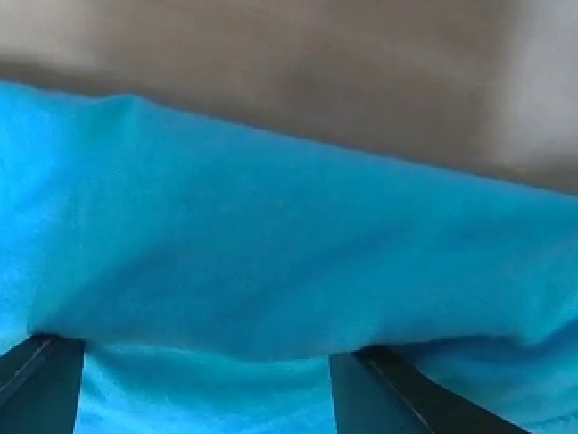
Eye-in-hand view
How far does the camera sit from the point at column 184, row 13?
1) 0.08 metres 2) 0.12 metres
2
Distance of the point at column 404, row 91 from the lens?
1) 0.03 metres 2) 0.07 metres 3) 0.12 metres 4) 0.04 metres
3
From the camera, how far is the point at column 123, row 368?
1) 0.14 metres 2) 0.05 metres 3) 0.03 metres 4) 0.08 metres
1
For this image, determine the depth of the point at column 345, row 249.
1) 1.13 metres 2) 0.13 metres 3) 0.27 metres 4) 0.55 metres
2
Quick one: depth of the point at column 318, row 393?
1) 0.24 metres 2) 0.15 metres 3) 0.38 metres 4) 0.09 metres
2
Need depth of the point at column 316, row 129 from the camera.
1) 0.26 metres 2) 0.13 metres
2
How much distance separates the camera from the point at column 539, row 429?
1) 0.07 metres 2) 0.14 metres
2
